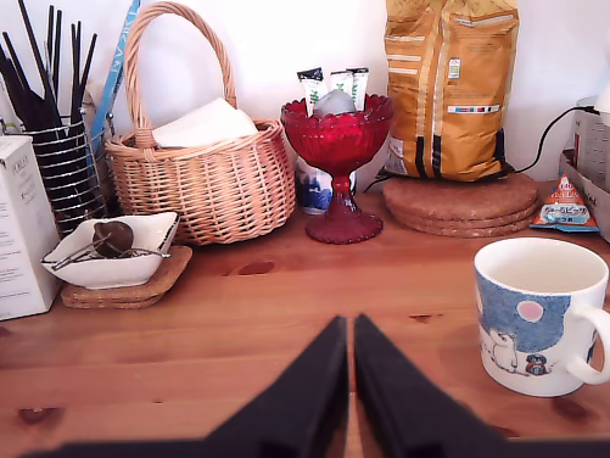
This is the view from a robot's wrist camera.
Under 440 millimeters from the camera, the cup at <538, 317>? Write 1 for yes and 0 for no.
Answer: 1
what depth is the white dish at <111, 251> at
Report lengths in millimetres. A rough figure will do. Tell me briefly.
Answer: It's about 525 millimeters away.
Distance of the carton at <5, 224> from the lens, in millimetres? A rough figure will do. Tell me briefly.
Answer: The carton at <5, 224> sits about 480 millimeters away.
